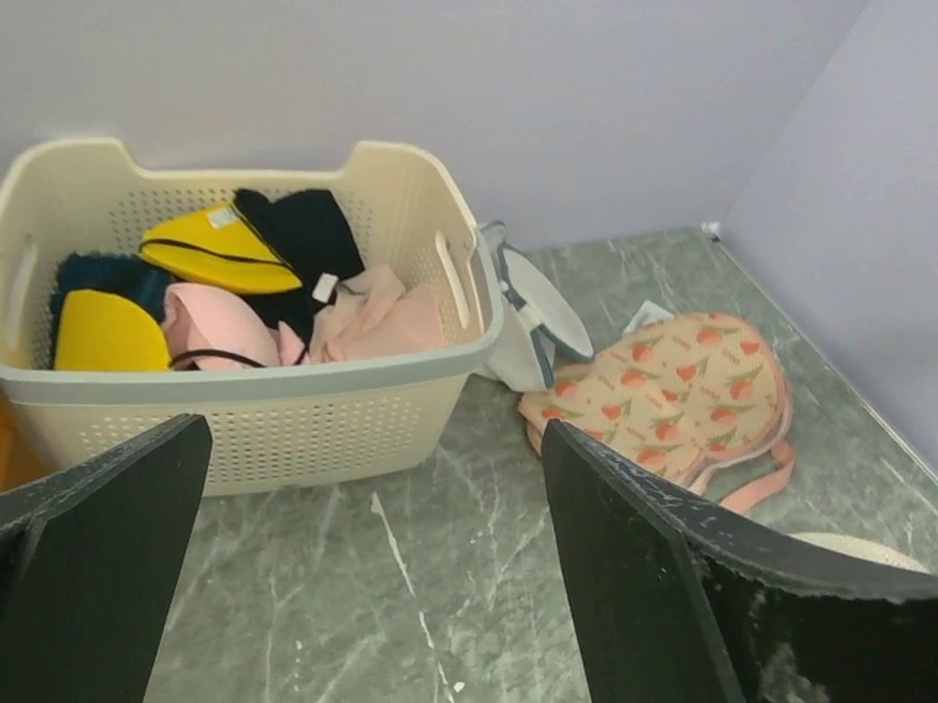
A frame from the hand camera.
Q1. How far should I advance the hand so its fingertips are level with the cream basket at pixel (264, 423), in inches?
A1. 6.9 inches

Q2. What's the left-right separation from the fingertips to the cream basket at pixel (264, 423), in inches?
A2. left: 3.8 inches

